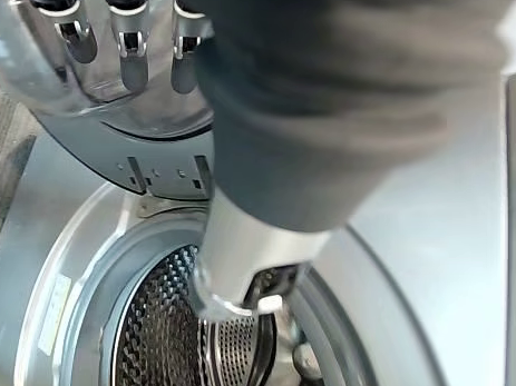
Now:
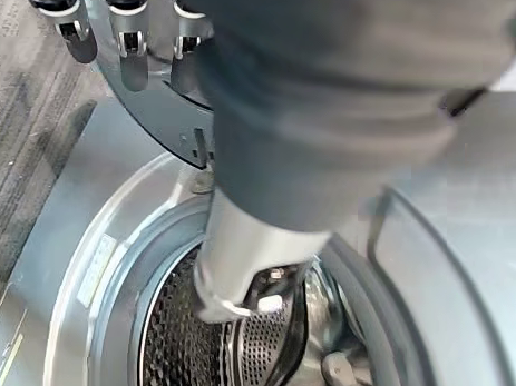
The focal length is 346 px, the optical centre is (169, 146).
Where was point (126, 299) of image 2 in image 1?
[90, 337]
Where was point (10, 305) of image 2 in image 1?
out of view
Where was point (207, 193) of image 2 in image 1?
[154, 215]
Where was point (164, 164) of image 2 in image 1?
[107, 193]
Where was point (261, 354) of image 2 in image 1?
[238, 359]
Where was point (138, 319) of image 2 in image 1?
[105, 355]
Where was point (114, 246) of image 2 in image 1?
[69, 285]
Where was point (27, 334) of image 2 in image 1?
out of view
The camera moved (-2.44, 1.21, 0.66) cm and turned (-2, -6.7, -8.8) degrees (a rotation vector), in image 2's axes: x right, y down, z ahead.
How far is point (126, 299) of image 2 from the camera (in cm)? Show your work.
In image 1: (90, 337)
Lens distortion: small
Without the rotation = (90, 337) rotated by (2, 6.7, 8.8) degrees = (106, 307)
Disparity in x = 106 - 126 = -20 px
Pixels from centre = 106 - 169 = -63 px
Depth = (focal length * move right - pixels from centre * move ahead) / disparity = (346 * (-2.44) - (-63) * 0.66) / (-20) = (-844.24 - (-41.58)) / (-20) = -802.66 / (-20) = 40.1 cm
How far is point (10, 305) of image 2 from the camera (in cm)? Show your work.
In image 1: out of view, so can't triangulate
Depth by eye ≈ 49.1 cm
